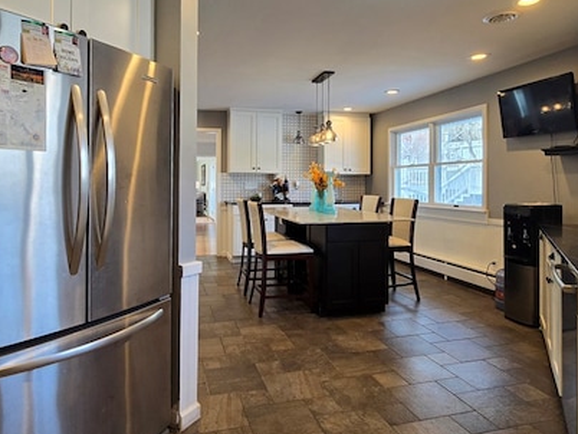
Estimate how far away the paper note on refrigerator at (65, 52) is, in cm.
143.0
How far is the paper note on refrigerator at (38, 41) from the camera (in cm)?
134.9
